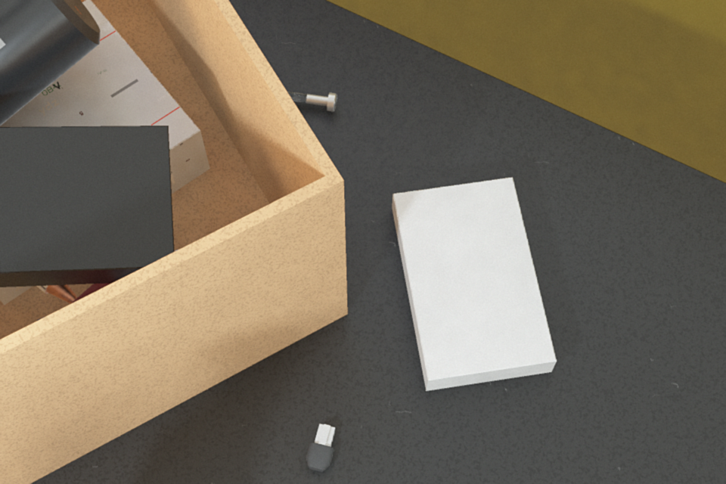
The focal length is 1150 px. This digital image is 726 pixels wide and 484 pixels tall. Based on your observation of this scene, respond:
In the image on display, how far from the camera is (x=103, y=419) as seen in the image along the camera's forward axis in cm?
79.8

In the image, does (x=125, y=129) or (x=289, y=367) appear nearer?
(x=125, y=129)

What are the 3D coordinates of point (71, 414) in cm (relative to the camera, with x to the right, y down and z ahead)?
(-19.3, 11.5, 76.2)

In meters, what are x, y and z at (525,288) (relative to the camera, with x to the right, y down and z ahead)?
(0.122, 0.035, 0.863)

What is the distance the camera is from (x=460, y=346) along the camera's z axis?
33.22 inches

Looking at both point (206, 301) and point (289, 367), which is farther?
point (289, 367)

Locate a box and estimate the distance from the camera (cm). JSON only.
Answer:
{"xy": [472, 284], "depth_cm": 86.4}

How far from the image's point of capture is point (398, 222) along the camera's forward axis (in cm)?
88.7

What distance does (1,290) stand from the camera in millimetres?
862

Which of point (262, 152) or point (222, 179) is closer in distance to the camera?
point (262, 152)

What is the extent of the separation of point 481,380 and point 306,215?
233mm

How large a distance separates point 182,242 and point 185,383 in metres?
0.130

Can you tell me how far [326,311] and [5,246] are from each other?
236mm

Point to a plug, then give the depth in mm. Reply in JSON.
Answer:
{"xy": [321, 448], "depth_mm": 826}

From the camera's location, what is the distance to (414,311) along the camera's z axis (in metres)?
0.864

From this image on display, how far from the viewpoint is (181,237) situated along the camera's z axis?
0.906 m

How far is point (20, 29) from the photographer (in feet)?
2.591

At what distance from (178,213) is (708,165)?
2.322 ft

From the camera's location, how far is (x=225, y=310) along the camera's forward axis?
0.752 m
